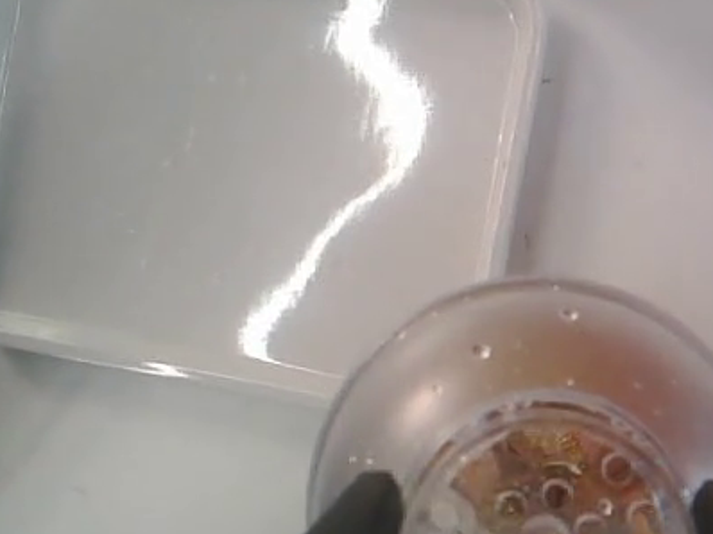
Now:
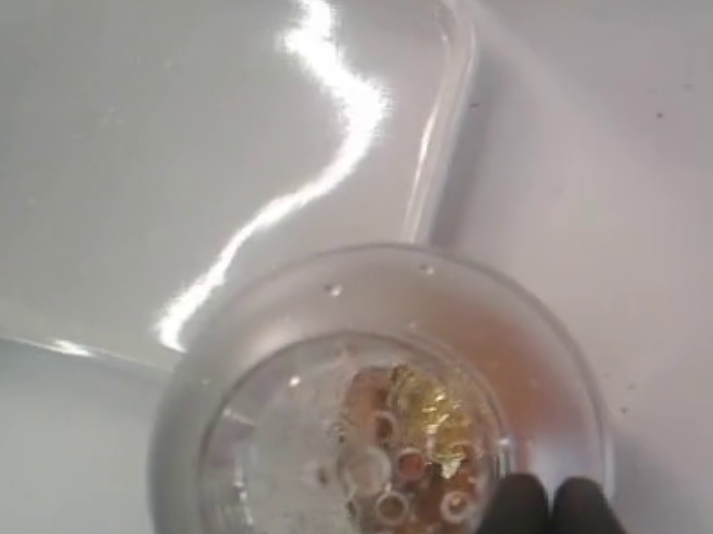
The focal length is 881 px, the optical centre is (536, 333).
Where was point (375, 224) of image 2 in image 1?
[453, 218]
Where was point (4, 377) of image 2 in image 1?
[110, 402]
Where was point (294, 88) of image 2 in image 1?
[358, 83]
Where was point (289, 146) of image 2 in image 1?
[359, 144]
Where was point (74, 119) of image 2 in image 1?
[146, 138]
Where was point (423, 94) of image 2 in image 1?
[490, 74]
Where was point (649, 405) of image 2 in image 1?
out of view
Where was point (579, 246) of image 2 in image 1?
[669, 221]
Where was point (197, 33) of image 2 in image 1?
[256, 36]
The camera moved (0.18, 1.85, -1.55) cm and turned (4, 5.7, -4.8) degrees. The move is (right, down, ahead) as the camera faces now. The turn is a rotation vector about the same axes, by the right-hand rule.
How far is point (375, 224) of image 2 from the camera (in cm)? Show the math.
Same point in image 1: (453, 218)
Lens distortion: small
Corrected for the turn = (453, 218) rotated by (-4, -5.7, 4.8) degrees = (372, 269)
Parallax in y = 269 - 224 = 45 px
Pixels from centre = 269 - 333 = -64 px
Depth = (focal length · move down - pixels from centre · move ahead) / parallax = (881 · 1.85 - (-64) · (-1.55)) / 45 = (1629.85 - 99.2) / 45 = 1530.65 / 45 = 34.0 cm
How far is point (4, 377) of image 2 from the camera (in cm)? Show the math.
Same point in image 1: (110, 402)
Lens distortion: small
Corrected for the turn = (110, 402) rotated by (-4, -5.7, 4.8) degrees = (-15, 428)
Parallax in y = 428 - 377 = 51 px
Pixels from centre = 428 - 333 = 95 px
Depth = (focal length · move down - pixels from centre · move ahead) / parallax = (881 · 1.85 - 95 · (-1.55)) / 51 = (1629.85 - (-147.25)) / 51 = 1777.1 / 51 = 34.8 cm
